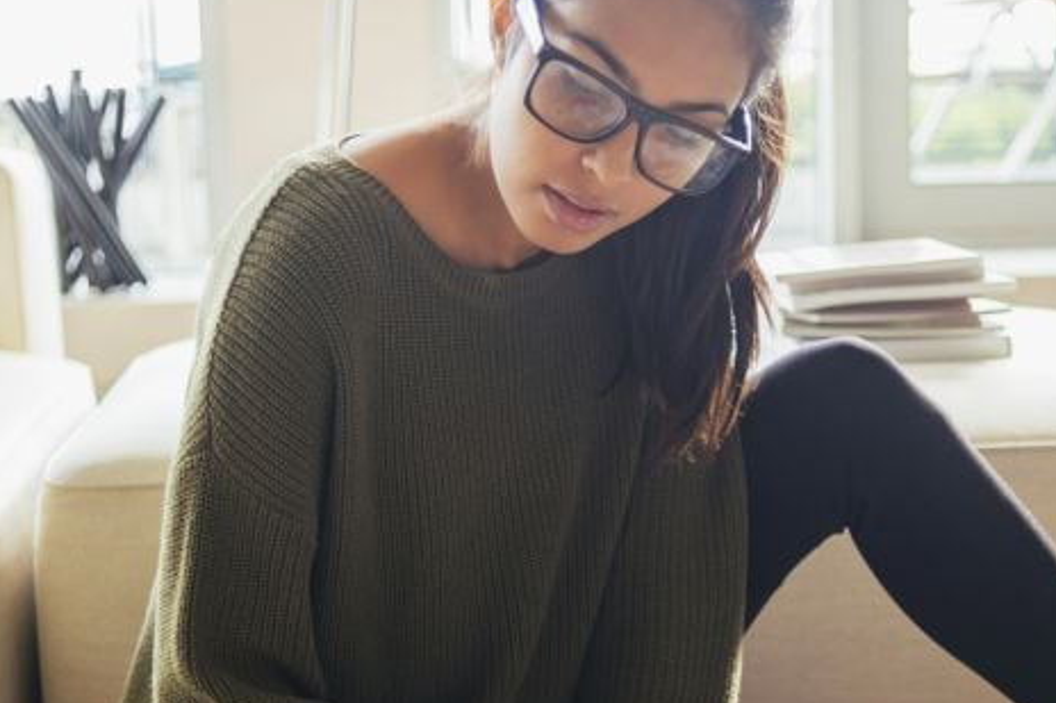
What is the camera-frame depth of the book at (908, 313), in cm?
201.0
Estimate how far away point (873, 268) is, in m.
2.03
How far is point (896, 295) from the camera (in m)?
2.02
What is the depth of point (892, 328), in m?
1.99
